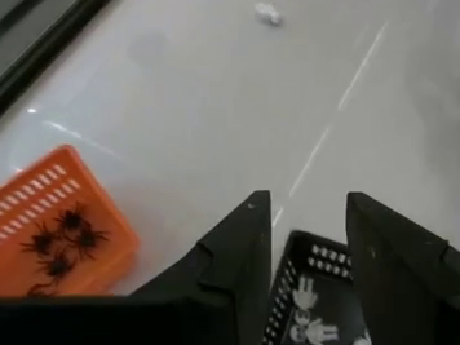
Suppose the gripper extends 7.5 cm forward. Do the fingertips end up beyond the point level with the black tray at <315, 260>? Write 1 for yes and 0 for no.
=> 0
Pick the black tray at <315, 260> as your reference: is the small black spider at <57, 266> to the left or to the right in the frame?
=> left
